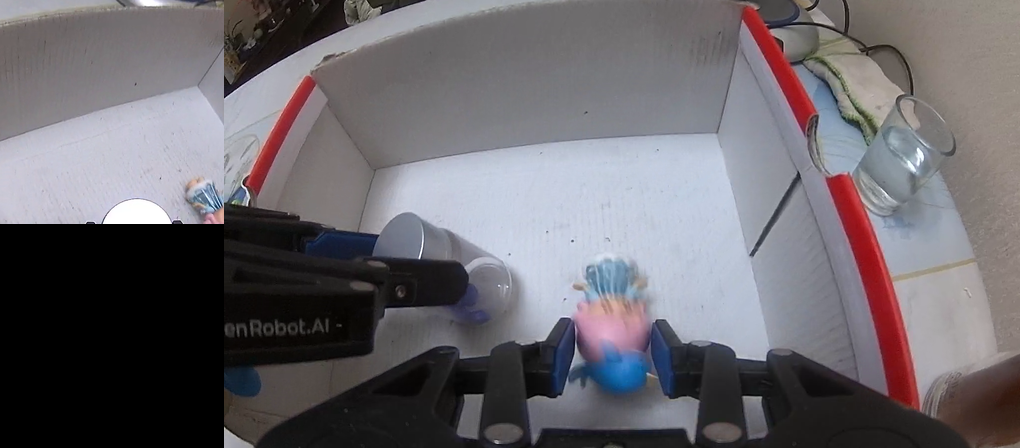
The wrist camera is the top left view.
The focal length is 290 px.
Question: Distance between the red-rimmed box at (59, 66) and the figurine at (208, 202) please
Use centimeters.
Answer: 15.1cm

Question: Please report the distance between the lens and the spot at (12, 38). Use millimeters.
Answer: 157mm

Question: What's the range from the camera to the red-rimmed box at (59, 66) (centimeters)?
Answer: 19.5cm

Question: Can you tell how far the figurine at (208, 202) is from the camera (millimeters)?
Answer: 209mm

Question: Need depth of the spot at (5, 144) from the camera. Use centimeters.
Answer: 22.2cm

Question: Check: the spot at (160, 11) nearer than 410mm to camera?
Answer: yep

